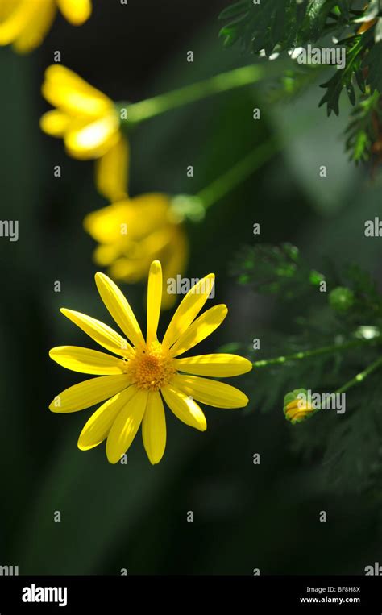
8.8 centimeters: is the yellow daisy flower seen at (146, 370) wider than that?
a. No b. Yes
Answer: a
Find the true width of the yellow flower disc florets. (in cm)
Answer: 1.1 centimeters.
